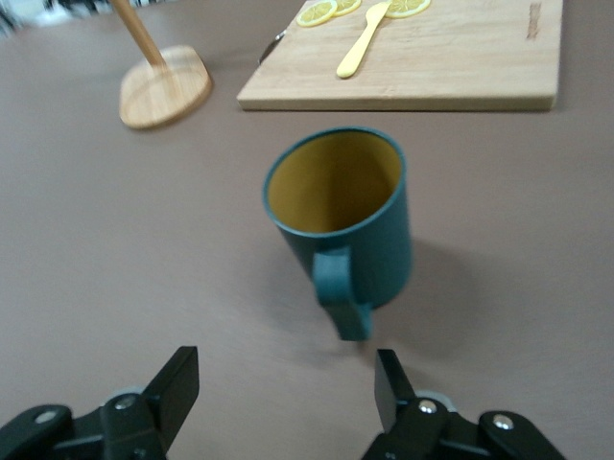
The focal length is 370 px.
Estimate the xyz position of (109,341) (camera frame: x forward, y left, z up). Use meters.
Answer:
(0.305, 0.165, -0.089)

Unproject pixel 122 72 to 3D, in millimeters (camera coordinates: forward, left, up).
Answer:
(645, 328, 283)

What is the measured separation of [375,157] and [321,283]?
0.303ft

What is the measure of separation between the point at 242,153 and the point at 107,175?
185mm

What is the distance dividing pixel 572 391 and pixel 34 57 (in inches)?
44.72

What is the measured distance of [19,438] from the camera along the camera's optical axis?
0.304 feet

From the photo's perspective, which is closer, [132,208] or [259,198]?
[259,198]

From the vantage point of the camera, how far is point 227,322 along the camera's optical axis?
0.933 ft

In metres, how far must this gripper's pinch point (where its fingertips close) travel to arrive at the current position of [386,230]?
0.087

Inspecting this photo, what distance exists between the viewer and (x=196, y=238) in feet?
1.145

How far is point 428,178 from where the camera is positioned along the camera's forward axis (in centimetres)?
31.2

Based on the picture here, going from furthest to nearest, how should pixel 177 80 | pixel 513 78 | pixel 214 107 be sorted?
pixel 177 80
pixel 214 107
pixel 513 78

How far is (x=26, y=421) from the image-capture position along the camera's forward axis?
99 mm

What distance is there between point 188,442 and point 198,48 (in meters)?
0.590

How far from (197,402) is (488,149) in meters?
0.301

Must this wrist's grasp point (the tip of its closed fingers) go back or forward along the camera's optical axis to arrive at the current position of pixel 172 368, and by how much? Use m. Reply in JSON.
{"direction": "back", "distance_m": 0.031}

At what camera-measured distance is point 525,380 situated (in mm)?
207

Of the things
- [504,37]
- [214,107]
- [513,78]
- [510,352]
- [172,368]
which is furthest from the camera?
[214,107]

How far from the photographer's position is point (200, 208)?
1.217ft

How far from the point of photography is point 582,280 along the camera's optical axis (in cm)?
23.0

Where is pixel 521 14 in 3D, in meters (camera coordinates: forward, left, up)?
(0.384, -0.220, 0.228)

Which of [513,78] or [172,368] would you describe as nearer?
[172,368]

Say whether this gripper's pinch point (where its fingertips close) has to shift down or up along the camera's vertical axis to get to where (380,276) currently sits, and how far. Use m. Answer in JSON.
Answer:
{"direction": "up", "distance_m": 0.037}

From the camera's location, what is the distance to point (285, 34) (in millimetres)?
512

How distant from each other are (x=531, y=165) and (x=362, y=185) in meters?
0.145

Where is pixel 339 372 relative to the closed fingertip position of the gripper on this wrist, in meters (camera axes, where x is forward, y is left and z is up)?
(0.075, -0.029, -0.027)

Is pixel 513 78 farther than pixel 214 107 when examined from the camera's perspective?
No
